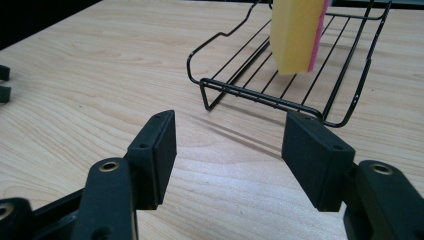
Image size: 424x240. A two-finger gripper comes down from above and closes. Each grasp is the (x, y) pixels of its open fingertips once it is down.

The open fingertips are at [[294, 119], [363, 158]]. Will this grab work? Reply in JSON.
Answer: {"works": false, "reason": "blocked"}

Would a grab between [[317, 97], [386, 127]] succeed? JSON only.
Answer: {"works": true}

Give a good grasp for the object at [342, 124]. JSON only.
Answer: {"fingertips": [[331, 103], [369, 117]]}

